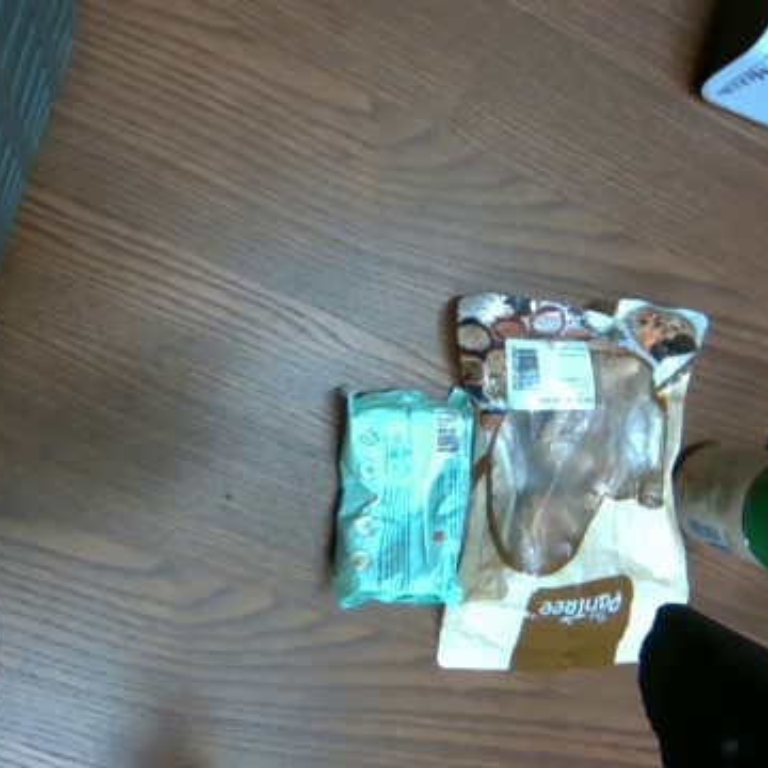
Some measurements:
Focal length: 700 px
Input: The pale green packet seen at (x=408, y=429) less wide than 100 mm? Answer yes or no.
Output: yes
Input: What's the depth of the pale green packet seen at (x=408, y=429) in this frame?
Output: The depth is 38.2 cm.
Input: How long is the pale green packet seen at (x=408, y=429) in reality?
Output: Estimated 11.5 cm.
